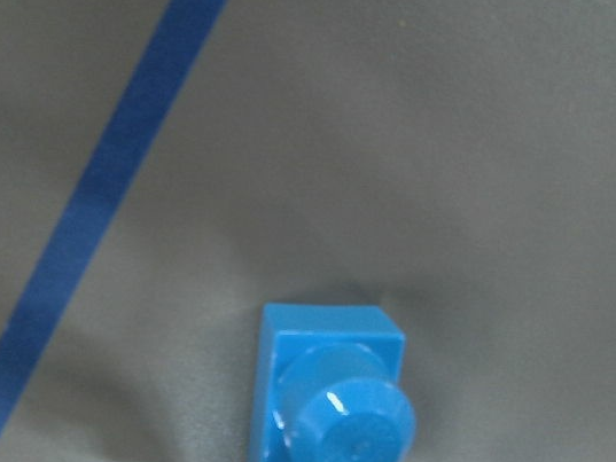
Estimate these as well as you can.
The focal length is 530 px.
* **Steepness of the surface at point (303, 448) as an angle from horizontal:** 51 deg
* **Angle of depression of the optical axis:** 69 deg
